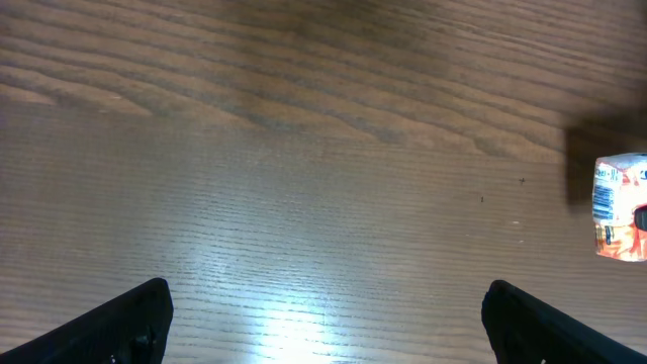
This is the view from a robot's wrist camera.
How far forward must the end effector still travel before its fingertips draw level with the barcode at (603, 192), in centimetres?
Roughly 13.5 centimetres

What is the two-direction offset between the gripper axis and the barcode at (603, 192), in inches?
Right by 7.8 inches / down by 1.4 inches

